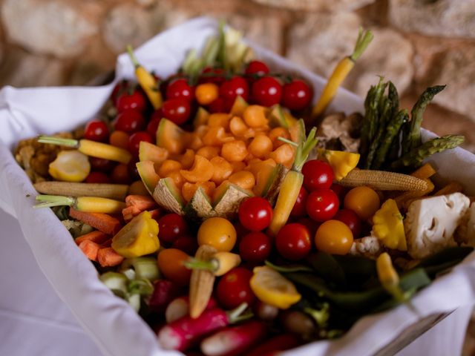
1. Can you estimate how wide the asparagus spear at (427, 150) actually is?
Best guess: 1.1 centimeters.
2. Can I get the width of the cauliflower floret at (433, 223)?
4.4 centimeters
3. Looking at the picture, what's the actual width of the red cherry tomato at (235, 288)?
2.7 centimeters or so.
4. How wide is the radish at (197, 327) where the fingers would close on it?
roughly 1.6 centimeters
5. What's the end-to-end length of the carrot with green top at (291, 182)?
That's around 8.7 centimeters.
